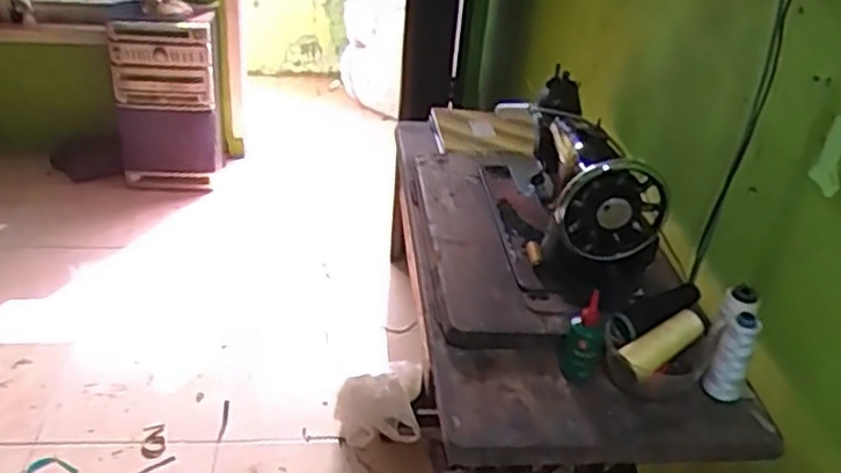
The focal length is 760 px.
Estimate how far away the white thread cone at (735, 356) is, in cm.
88.0
